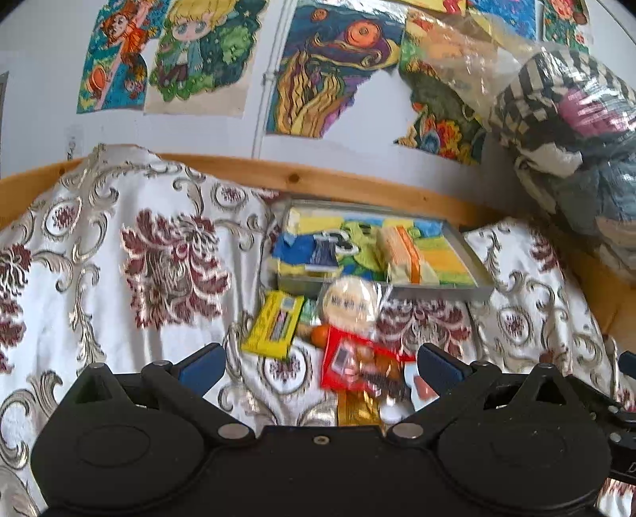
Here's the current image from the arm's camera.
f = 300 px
Q: Which is farther from the spot the photo was taken from, the gold wrapper or the shallow grey tray?
A: shallow grey tray
Q: Which is farther from the spot the photo was taken from, the blue packet at (306, 250) or the yellow packet at (274, 324)?
A: blue packet
Q: Which is farther from the spot the photo was taken from, the wooden rail or the round wafer pack?
A: wooden rail
Q: Which is farther from the spot the photo was taken from, the orange-striped packet at (402, 254) or the red packet at (357, 364)?
A: orange-striped packet
Q: Measure the width of the yellow packet at (274, 324) from the image. (in cm) Leave out the unit.
A: 5.1
Q: what is distance between the gold wrapper at (357, 409) and the yellow packet at (274, 324)
(in cm) Leave out the unit.
A: 14.2
